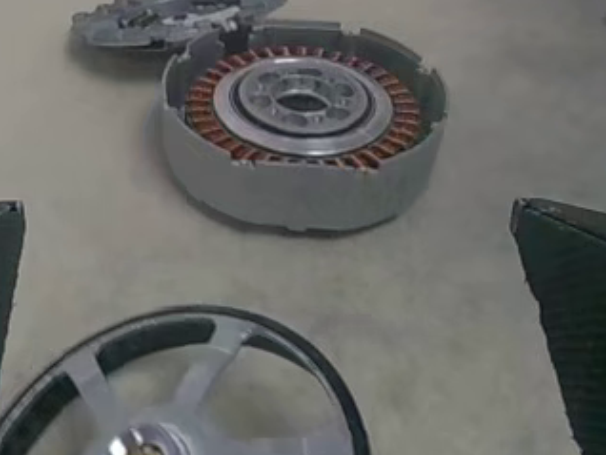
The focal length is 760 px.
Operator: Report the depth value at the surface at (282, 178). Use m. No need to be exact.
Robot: 0.22
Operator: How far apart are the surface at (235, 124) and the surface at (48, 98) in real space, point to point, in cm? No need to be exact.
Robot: 8
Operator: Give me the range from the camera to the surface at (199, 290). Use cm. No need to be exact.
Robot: 21
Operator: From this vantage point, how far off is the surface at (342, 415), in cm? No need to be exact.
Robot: 17
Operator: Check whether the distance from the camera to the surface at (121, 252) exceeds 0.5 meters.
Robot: no
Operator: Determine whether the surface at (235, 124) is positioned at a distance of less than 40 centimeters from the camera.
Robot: yes
